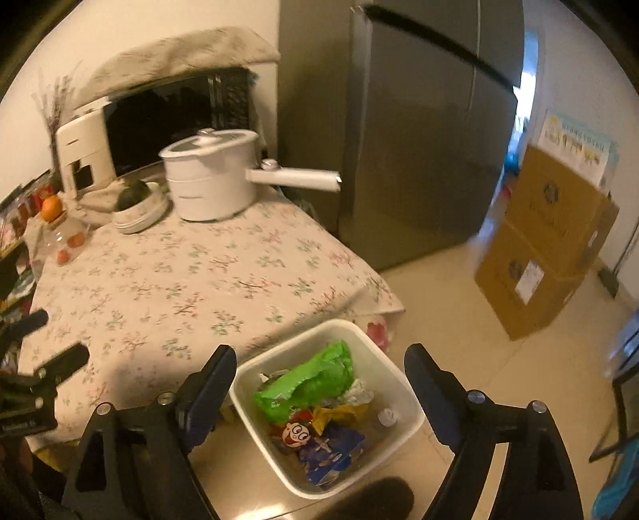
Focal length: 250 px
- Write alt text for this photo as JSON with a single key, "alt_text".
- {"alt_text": "A fisheye view of a room with a white pot on a cloth-covered table, an open bin of colourful packaging, a large grey fridge and stacked cardboard boxes."}
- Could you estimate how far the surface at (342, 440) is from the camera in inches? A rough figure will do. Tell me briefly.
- 11 inches.
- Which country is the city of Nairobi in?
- Nairobi is in Kenya.
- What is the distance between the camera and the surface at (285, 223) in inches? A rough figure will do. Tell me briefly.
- 20 inches.
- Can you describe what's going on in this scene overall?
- The camera looks over a table where a white lidded pot with a long handle sits near a dark-fronted appliance. An open white bin holding colourful wrappers and bags is in front, with black gripper parts along the lower edge. A large grey fridge and stacked cardboard boxes stand further back on the tiled floor.
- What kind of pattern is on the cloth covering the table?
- A small floral pattern
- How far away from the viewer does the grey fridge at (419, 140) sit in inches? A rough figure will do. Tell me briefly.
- Roughly 21 inches from the viewpoint.
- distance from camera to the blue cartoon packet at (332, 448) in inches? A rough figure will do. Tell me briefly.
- Its depth is about 11 inches.
